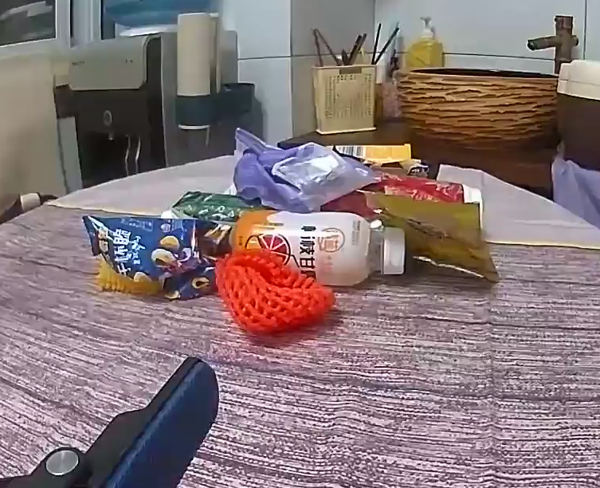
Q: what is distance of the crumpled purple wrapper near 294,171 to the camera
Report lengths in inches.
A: 15.8
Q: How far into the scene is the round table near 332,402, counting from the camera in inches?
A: 11.1
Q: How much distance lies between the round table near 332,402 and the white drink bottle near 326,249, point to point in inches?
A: 5.4
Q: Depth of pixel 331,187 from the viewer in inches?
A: 15.9
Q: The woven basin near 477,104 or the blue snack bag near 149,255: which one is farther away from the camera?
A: woven basin
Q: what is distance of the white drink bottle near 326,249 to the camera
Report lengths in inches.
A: 15.2
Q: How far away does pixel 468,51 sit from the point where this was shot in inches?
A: 46.1
